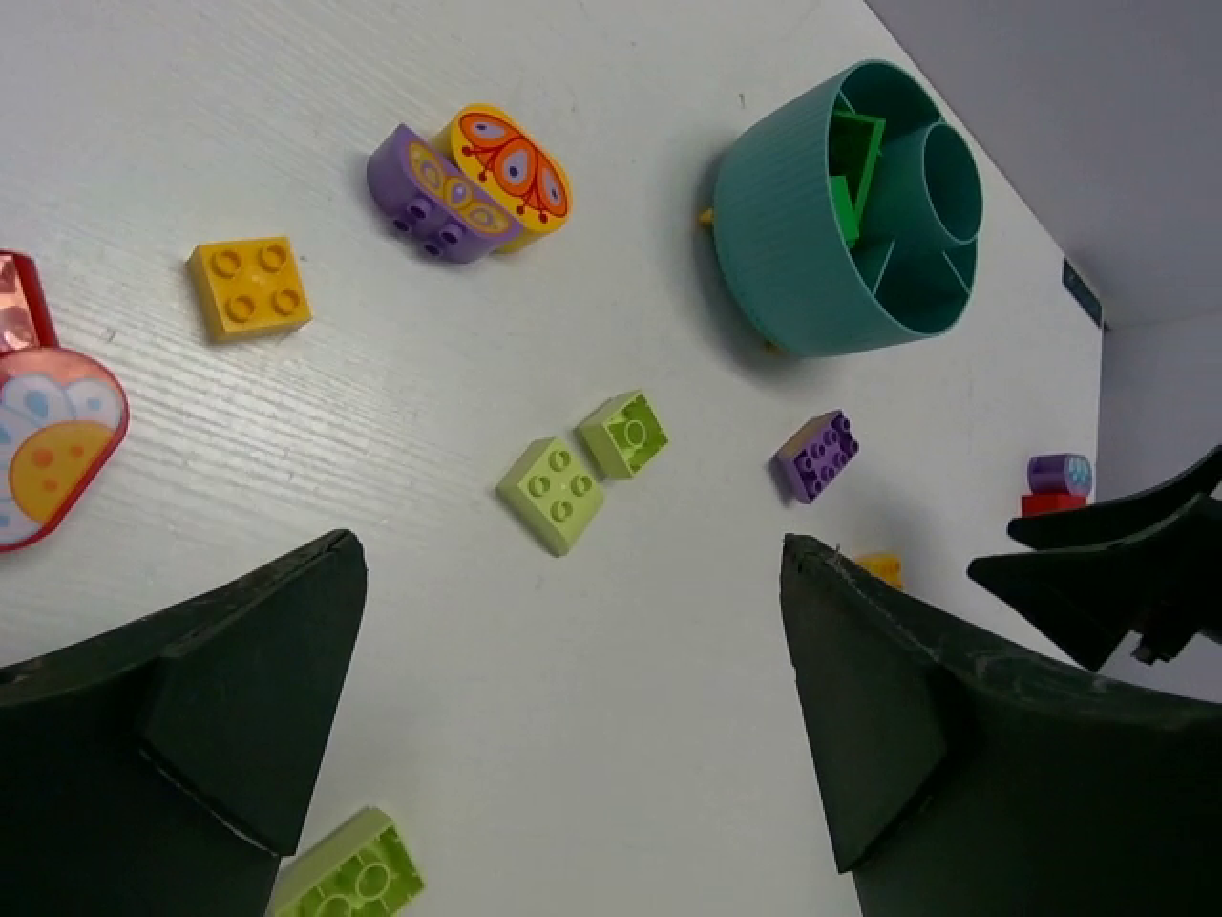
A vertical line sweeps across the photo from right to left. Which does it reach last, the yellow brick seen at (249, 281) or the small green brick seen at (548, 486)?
the yellow brick
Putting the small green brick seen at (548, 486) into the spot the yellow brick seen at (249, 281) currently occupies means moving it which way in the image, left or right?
left
